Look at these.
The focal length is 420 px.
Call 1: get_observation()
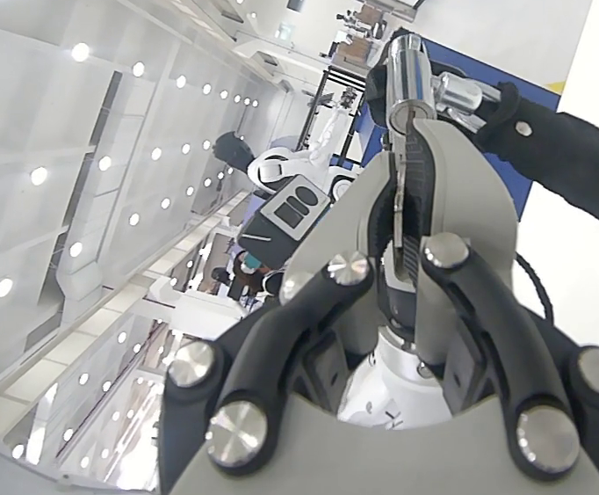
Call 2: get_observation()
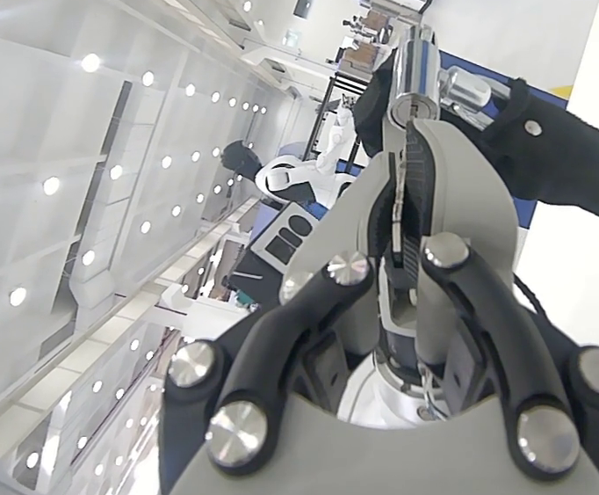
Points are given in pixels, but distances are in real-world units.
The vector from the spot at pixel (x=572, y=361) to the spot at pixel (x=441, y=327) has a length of 2.5 cm.
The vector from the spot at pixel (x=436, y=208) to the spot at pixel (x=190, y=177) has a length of 663.2 cm.
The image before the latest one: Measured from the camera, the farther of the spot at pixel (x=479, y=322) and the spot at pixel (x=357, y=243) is the spot at pixel (x=357, y=243).
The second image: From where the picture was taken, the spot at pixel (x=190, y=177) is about 645.3 cm away.
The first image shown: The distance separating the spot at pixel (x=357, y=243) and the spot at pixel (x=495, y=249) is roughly 3.2 cm.
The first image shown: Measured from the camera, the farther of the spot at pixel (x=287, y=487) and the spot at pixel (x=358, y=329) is the spot at pixel (x=358, y=329).
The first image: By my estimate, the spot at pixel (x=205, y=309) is 594.0 cm from the camera.
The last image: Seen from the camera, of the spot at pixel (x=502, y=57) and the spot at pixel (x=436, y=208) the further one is the spot at pixel (x=502, y=57).
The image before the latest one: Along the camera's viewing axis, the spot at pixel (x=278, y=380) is 7.5 cm out.
